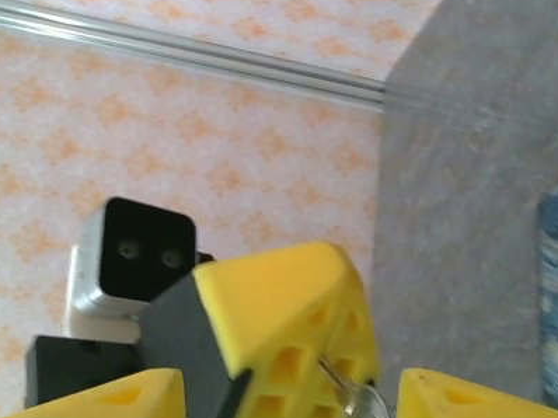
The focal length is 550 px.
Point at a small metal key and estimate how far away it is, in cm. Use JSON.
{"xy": [362, 415], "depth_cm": 14.5}
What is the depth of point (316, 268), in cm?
13.9
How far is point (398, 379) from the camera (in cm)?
58.8
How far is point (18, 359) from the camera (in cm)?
70.0
